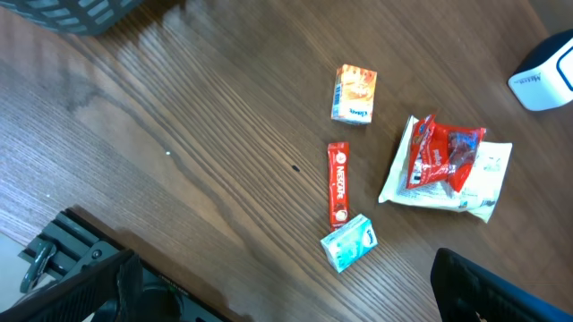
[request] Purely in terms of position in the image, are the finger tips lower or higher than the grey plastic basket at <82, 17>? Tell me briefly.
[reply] In the image, the finger tips appear lower than the grey plastic basket at <82, 17>.
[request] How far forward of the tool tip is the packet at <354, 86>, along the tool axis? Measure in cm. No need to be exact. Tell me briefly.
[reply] Around 33 cm to go.
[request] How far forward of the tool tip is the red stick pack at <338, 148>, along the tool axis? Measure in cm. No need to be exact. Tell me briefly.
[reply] Around 31 cm to go.
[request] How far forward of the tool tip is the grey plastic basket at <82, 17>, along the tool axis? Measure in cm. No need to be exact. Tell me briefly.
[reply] Around 23 cm to go.
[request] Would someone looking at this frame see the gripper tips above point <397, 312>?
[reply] Yes.
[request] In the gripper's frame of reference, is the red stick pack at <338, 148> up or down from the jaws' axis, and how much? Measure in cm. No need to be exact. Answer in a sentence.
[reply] The up/down offset of the red stick pack at <338, 148> from the tool axis, in the gripper frame, is 9 cm down.
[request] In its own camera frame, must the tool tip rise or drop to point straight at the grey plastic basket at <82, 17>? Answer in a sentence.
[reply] Head up to aim at the grey plastic basket at <82, 17>.
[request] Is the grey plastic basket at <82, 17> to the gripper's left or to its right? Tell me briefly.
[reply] Left, I think.
